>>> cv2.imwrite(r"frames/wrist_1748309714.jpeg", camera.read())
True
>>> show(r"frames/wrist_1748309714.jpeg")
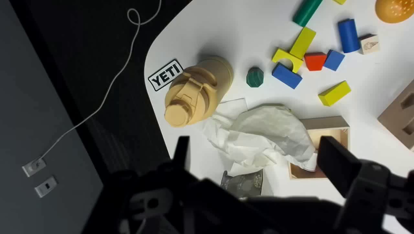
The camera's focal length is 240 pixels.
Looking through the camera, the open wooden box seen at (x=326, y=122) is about 56 centimetres away.
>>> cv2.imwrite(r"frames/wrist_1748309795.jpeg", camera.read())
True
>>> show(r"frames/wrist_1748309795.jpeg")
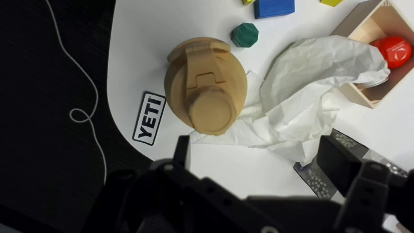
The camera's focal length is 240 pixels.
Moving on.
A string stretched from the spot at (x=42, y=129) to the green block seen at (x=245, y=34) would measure 135 centimetres.
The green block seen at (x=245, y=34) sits 41 centimetres from the camera.
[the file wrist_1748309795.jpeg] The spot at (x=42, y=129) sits 131 centimetres from the camera.
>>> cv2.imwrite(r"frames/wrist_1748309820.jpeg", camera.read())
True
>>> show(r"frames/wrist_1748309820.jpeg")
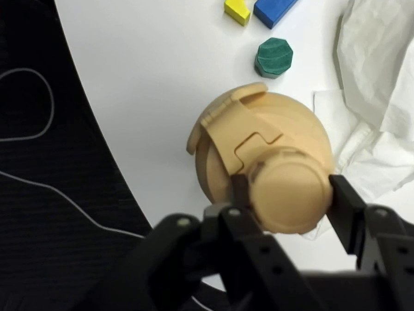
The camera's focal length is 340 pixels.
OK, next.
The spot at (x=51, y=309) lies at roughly 140 centimetres from the camera.
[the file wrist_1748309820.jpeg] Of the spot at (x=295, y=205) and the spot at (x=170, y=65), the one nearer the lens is the spot at (x=295, y=205).
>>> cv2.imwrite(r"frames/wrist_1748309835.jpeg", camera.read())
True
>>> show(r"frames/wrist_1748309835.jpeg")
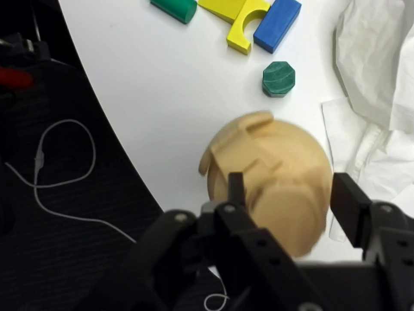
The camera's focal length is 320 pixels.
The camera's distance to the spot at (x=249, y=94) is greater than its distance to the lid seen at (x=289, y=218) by 27 centimetres.
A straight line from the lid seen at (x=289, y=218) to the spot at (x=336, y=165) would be 30 centimetres long.
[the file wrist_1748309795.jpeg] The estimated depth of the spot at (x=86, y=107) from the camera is 129 centimetres.
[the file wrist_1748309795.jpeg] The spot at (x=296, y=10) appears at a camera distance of 44 centimetres.
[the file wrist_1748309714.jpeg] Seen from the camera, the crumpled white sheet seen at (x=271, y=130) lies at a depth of 57 centimetres.
